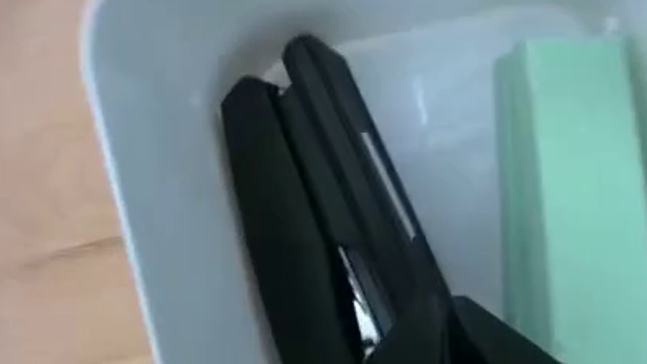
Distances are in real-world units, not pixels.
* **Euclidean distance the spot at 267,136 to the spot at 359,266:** 0.047 m
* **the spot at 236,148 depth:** 0.163 m
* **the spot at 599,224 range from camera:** 0.128 m
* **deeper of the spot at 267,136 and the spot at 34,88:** The spot at 34,88
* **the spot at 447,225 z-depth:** 0.181 m
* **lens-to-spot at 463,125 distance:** 0.180 m
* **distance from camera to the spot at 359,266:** 0.154 m
